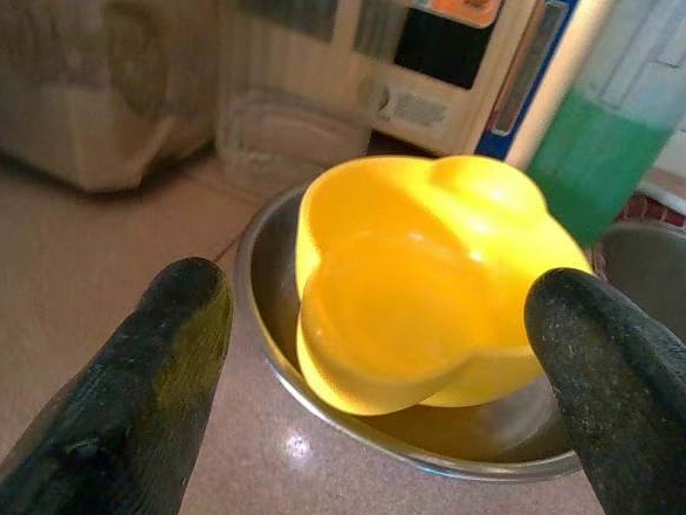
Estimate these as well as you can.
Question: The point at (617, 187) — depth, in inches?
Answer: Close to 10.4 in.

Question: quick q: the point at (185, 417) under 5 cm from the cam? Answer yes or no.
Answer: no

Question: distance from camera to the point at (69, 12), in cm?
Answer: Maybe 17.5 cm.

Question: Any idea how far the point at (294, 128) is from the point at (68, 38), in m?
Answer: Close to 0.112 m.

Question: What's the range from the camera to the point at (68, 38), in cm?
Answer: It's 18.0 cm away.

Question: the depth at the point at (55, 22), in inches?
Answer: 6.9 in or so.

